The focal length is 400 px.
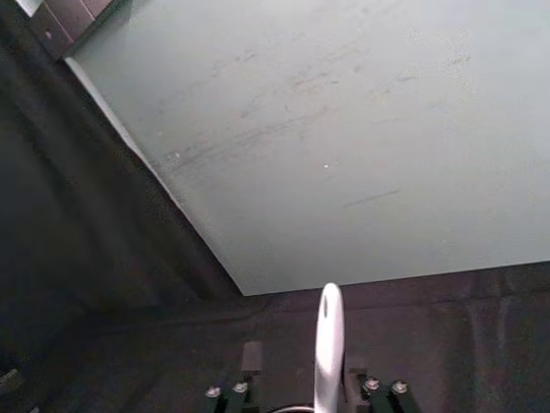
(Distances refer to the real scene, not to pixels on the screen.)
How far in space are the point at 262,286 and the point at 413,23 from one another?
71.5 centimetres

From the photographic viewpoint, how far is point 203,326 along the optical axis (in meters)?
0.571

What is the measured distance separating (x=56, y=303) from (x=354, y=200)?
693mm

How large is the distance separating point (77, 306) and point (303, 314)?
67.1cm

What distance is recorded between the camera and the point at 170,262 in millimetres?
1007

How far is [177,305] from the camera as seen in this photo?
0.675 meters

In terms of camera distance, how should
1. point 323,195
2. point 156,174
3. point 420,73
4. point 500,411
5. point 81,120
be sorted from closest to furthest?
point 500,411
point 420,73
point 323,195
point 81,120
point 156,174

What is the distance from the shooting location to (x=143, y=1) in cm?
72.1

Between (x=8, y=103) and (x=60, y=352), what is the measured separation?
0.522 m

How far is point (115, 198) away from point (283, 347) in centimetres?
65.0

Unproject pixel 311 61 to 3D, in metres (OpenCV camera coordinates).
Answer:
(0.060, -0.239, 0.661)

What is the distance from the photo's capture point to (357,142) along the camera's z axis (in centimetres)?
71.1

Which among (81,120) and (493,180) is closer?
(493,180)

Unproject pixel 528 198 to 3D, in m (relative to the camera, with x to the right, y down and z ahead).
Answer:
(0.410, -0.012, 0.644)

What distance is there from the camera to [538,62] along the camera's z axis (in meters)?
0.535

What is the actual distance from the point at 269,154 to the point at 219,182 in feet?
0.535

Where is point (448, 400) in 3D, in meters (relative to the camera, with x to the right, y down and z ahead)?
(0.131, 0.146, 0.298)

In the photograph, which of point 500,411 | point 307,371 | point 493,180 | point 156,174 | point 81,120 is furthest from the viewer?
point 156,174

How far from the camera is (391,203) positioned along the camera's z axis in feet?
2.470

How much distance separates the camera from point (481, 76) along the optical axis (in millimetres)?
572

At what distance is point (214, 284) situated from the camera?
1036mm

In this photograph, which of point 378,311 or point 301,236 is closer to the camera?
point 378,311

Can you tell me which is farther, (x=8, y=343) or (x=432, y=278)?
(x=8, y=343)
